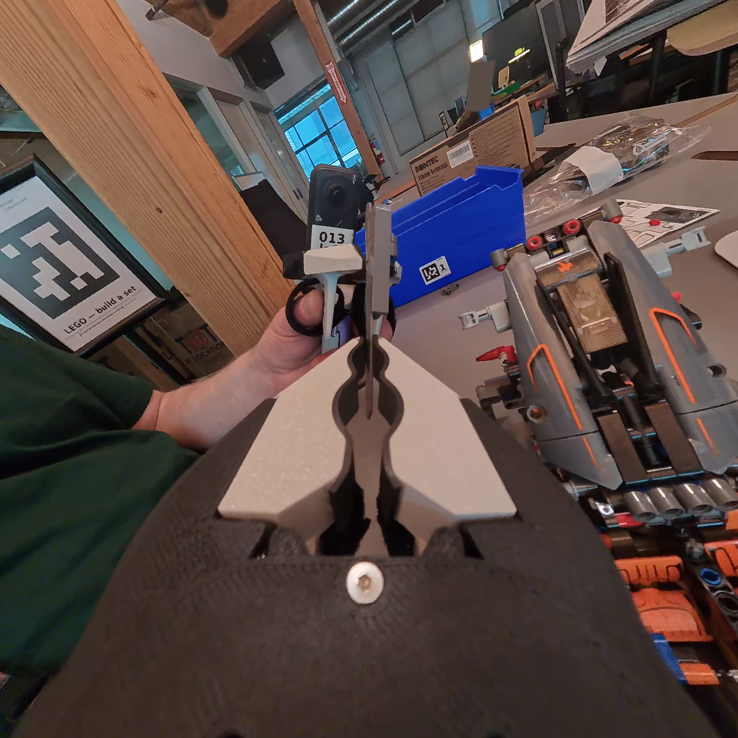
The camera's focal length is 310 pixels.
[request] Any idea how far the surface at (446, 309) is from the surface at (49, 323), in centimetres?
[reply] Looks like 77.8 centimetres.
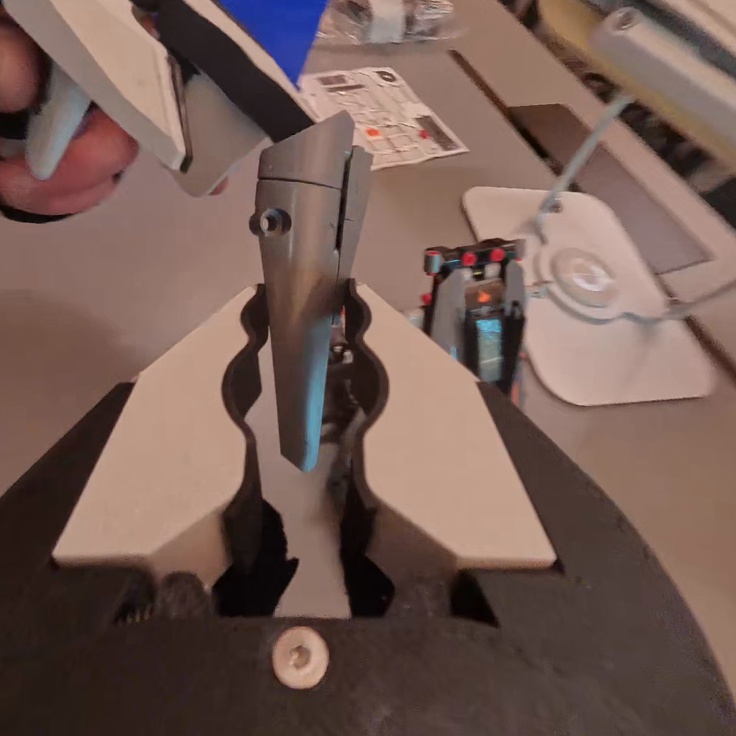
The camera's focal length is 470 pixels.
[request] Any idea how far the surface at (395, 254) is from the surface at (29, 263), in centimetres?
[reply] Looks like 26.8 centimetres.
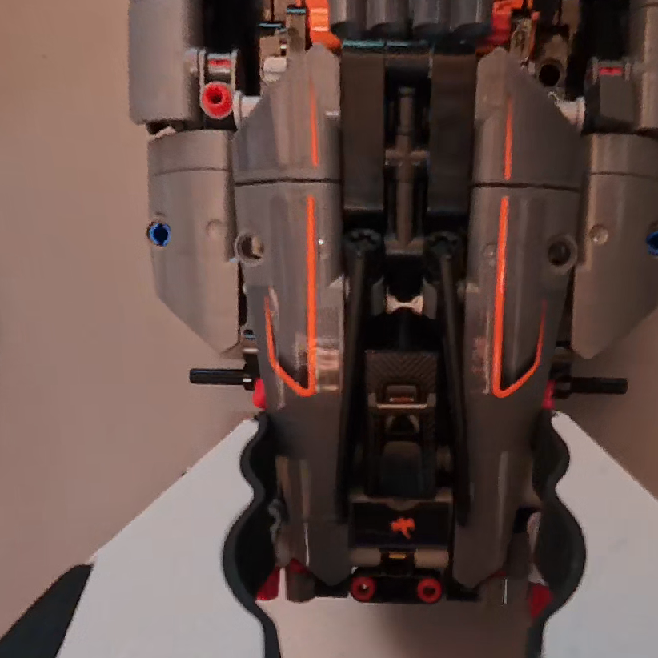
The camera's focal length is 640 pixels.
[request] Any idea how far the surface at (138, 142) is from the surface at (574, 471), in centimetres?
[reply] Looks like 15.7 centimetres.
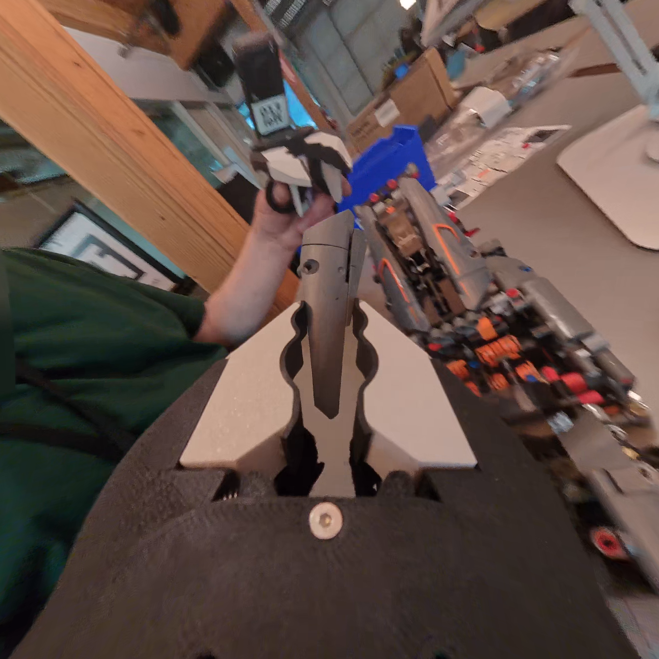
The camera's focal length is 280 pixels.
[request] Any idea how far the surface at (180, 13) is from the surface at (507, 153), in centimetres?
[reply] Looks like 572.1 centimetres.
